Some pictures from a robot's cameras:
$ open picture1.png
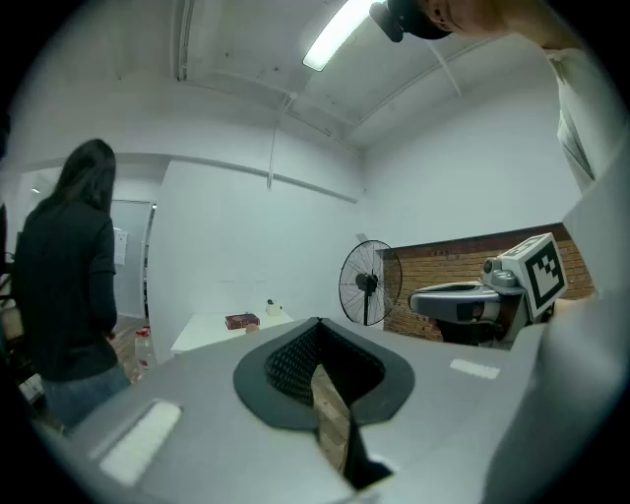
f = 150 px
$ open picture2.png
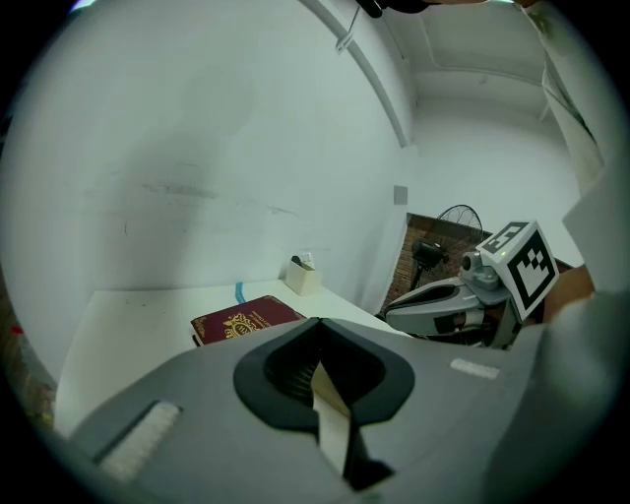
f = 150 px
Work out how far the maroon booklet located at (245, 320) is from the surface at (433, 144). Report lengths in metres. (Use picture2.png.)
2.23 m.
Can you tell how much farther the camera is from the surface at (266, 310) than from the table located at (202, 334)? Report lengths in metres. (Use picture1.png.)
0.59 m.
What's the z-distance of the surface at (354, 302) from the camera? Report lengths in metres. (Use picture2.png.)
1.46 m.
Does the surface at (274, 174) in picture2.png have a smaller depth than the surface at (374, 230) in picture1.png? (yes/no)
Yes.
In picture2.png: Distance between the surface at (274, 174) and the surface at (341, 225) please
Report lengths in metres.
0.49 m.
